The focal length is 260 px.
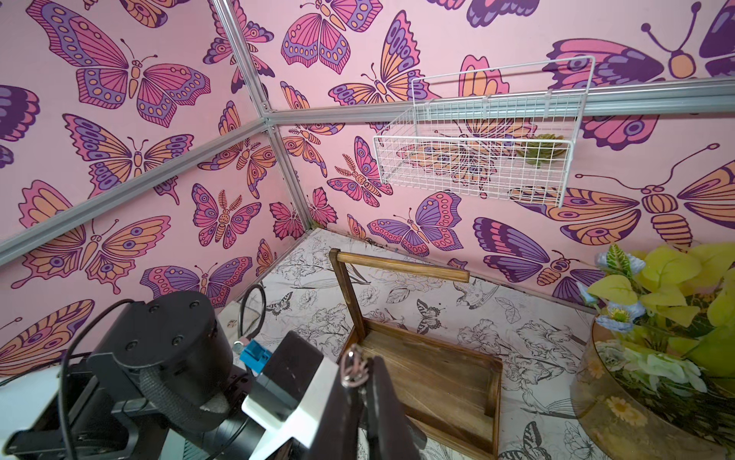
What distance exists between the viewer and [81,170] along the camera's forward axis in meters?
0.54

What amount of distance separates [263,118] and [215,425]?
2.587 ft

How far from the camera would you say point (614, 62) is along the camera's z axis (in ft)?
1.16

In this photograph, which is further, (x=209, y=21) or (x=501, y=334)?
(x=209, y=21)

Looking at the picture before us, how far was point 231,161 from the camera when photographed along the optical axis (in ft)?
2.55

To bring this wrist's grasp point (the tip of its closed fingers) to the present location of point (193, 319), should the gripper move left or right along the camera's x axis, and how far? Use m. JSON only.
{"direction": "left", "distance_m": 0.115}

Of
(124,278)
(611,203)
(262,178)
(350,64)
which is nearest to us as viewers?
(611,203)

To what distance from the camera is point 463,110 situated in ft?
1.51

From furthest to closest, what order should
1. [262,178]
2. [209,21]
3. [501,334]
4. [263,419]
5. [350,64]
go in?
[262,178] > [209,21] > [350,64] > [501,334] > [263,419]

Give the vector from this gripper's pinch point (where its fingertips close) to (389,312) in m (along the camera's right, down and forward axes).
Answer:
(0.071, 0.151, 0.546)

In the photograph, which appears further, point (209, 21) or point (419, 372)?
point (209, 21)

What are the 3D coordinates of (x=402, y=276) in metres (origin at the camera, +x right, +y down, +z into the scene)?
(0.115, 0.132, 0.720)

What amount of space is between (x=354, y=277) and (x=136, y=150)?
0.61 meters

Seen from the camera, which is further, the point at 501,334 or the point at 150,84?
the point at 150,84

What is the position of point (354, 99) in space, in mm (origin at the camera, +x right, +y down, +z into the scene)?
(-15, -284, 624)

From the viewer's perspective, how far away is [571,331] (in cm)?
51.7

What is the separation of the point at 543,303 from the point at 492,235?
0.17 metres

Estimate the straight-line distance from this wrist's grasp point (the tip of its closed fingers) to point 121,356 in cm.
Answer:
15.9

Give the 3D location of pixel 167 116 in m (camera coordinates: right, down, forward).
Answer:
(-0.475, -0.250, 0.634)

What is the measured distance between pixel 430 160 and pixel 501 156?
0.15 meters

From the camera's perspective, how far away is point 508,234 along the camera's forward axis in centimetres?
58.3

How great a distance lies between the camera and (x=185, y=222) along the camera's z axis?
706 mm

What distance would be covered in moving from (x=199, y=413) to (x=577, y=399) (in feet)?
1.73

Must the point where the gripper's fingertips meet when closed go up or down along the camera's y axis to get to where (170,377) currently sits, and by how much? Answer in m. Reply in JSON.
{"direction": "down", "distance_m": 0.037}

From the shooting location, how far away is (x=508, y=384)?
471mm

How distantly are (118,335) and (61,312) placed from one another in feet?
2.04

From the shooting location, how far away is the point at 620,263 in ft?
1.06
